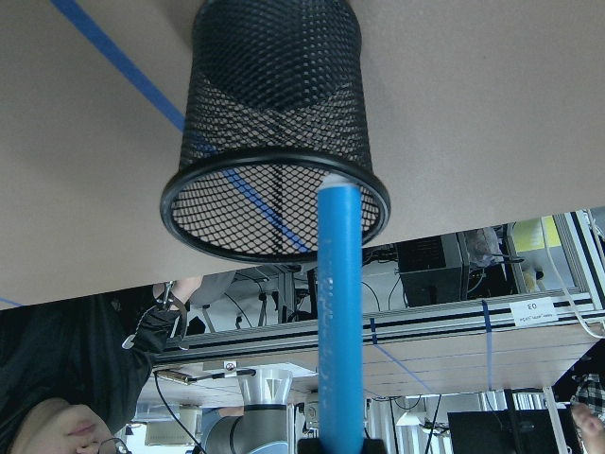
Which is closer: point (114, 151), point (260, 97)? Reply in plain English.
From the camera's viewpoint, the closer of point (114, 151) and point (260, 97) is point (260, 97).
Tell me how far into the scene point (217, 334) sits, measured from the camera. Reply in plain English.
The distance from the camera to point (217, 334) is 117.9 centimetres.
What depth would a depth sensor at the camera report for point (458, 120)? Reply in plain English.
The camera is separated from point (458, 120) by 27.3 centimetres.
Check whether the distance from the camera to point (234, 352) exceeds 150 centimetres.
No
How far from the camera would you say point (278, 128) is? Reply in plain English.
The range from the camera to point (278, 128) is 16.0 centimetres.
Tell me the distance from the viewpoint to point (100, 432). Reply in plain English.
The distance between the lens and point (100, 432) is 82.8 centimetres.
